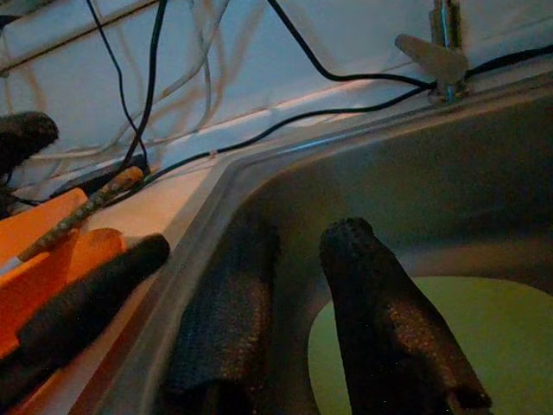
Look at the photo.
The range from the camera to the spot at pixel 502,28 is 35 cm.
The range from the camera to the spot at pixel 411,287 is 7 cm.
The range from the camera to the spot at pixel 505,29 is 35 cm.
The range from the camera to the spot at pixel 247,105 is 45 cm.
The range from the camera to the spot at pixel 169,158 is 48 cm.
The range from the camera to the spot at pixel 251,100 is 44 cm.
